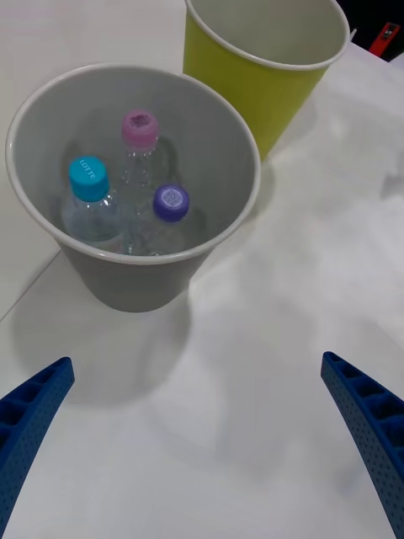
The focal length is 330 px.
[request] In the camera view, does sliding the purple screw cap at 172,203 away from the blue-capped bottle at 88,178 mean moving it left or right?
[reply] Right
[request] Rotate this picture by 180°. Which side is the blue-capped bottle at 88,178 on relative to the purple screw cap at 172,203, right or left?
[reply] Right
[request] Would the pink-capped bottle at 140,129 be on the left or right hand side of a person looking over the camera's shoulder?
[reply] Left
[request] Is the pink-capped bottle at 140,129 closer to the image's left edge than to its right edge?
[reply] Yes
